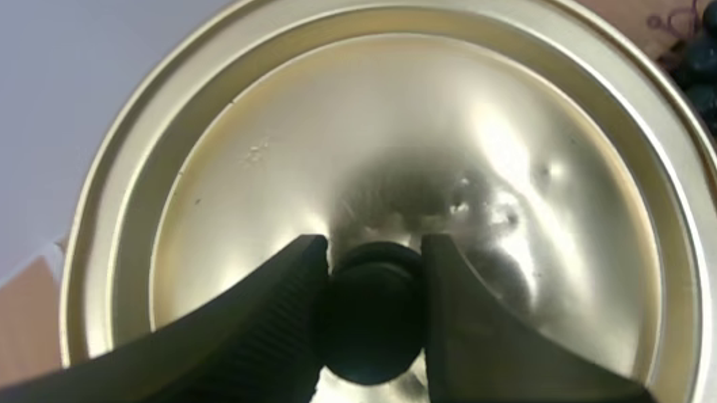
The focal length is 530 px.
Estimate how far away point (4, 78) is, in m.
0.314
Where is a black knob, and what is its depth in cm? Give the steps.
Position in the image: (374, 320)
Opposite edges: (370, 243), (370, 384)
Size in pixels = 384 - 243 = 141 px
Real size ~ 3.1 cm
Distance from the camera = focal length * real size / size in pixels = 530 * 3.1 / 141 = 11.7 cm
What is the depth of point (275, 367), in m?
0.087
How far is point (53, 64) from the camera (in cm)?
32.4
